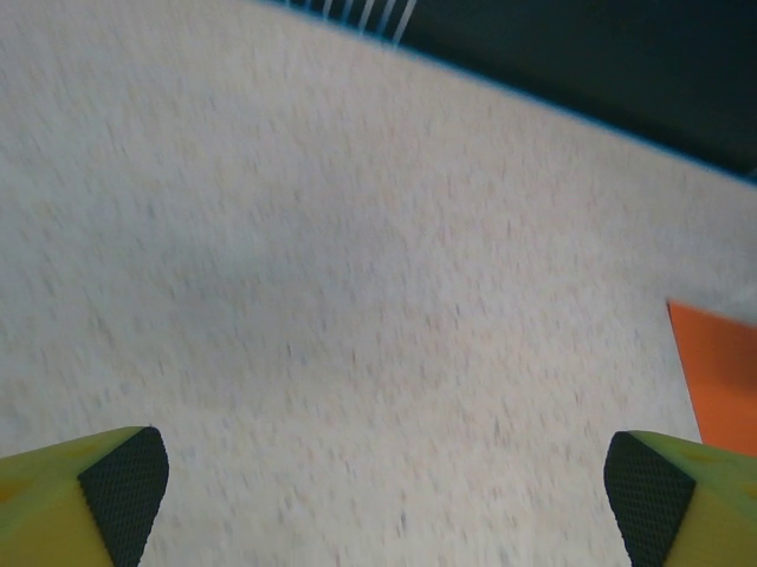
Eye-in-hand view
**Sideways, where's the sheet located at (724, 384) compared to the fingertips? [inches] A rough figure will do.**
Right: 11 in.

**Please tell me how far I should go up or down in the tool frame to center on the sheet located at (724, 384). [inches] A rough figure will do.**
Down: 7 in.

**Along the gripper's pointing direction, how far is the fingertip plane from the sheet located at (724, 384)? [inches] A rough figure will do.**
10 in.

